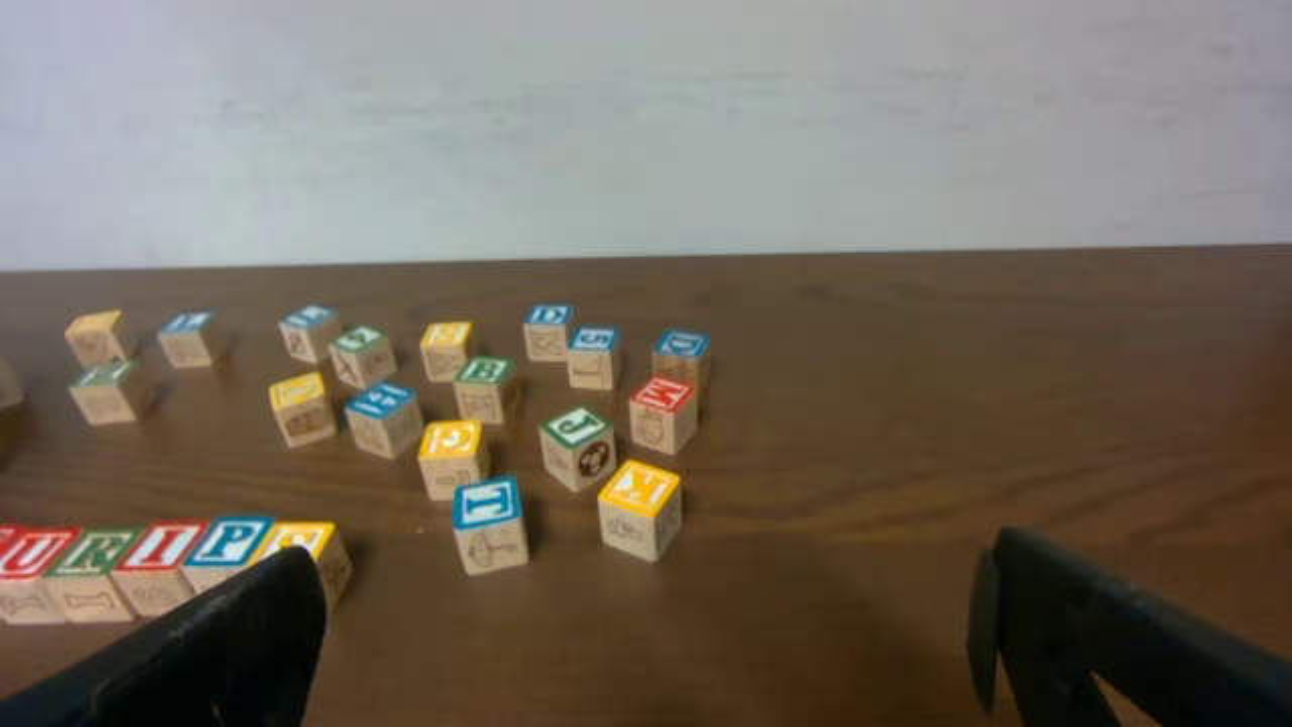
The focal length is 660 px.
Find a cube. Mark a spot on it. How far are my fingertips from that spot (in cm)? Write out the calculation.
Where the fingertips would meet: pixel (638, 600), depth: about 9.5 cm
Cube: pixel (638, 501), depth: about 30.1 cm
Forward = object depth - fingertip depth = 30.1 - 9.5 = 20.6 cm
Right of the fingertips: about 0.0 cm
Down from the fingertips: about 3.0 cm
Total distance = sqrt(forward^2 + right^2 + down^2) = sqrt(20.6^2 + 0.0^2 + 3.0^2) = 20.8 cm
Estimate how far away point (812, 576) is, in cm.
29.8
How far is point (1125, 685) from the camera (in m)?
0.066
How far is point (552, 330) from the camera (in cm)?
45.3
